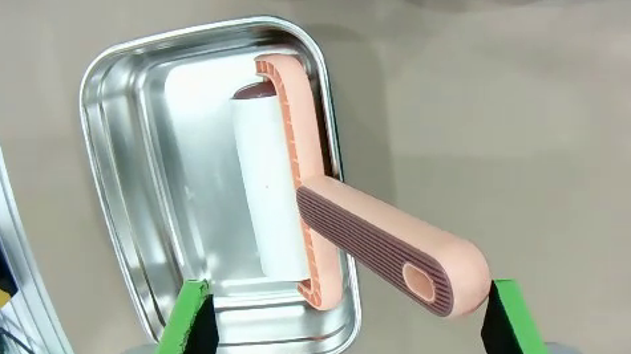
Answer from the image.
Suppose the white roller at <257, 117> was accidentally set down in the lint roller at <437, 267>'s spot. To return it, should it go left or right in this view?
left
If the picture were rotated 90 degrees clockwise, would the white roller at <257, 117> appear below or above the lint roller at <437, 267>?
above
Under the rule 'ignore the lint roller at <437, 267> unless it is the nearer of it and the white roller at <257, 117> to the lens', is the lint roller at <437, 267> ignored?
no
